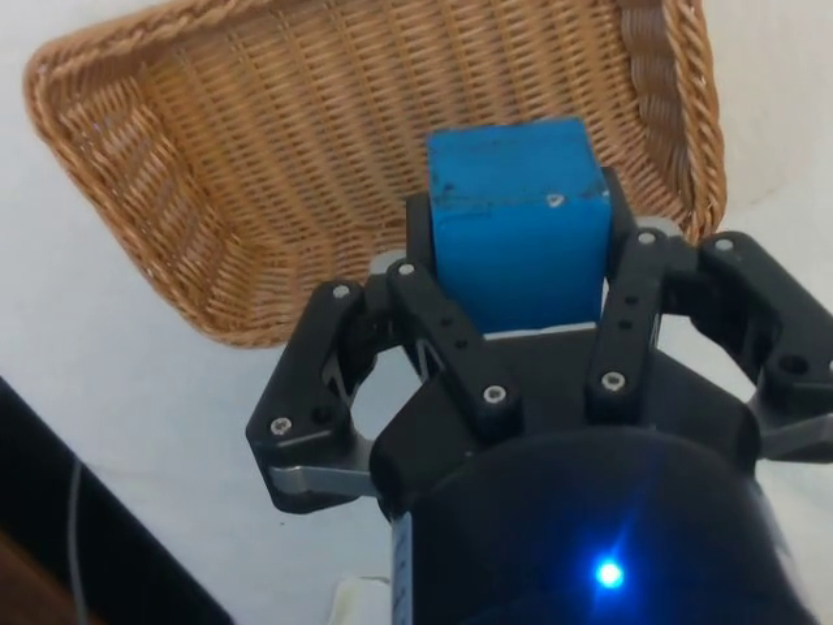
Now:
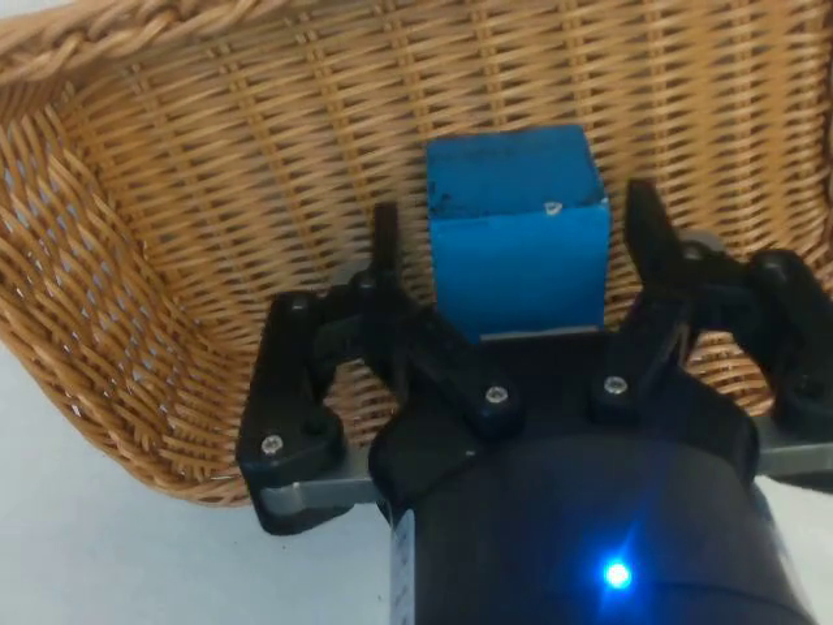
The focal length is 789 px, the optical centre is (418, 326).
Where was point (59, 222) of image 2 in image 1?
[138, 149]
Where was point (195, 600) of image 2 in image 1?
[247, 456]
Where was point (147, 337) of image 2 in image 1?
[196, 231]
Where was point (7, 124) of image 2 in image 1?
[105, 86]
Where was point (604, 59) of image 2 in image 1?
[472, 32]
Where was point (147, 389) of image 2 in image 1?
[197, 265]
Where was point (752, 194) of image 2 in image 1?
[590, 121]
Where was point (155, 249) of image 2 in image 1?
[200, 170]
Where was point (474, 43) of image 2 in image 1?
[388, 25]
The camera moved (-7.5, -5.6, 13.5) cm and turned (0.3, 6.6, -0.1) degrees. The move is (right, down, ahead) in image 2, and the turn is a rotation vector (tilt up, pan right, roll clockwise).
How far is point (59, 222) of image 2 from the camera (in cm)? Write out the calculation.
Same point in image 1: (138, 149)
Lens distortion: small
Without the rotation = (138, 149) rotated by (-0.3, -6.6, 0.1) degrees = (32, 144)
Disparity in y = 144 − 222 = -78 px
Pixels from centre = 144 − 326 = -182 px
Depth = (focal length × move down − pixels from centre × move ahead) ÷ disparity = (789 × (-5.6) − (-182) × 13.5) ÷ (-78) = (-4418.4 − (-2457)) ÷ (-78) = -1961.4 ÷ (-78) = 25.1 cm
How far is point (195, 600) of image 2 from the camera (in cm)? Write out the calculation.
Same point in image 1: (247, 456)
Lens distortion: small
Without the rotation = (247, 456) rotated by (-0.3, -6.6, 0.1) degrees = (149, 464)
Disparity in y = 464 − 600 = -136 px
Pixels from centre = 464 − 326 = 138 px
Depth = (focal length × move down − pixels from centre × move ahead) ÷ disparity = (789 × (-5.6) − 138 × 13.5) ÷ (-136) = (-4418.4 − 1863) ÷ (-136) = -6281.4 ÷ (-136) = 46.2 cm
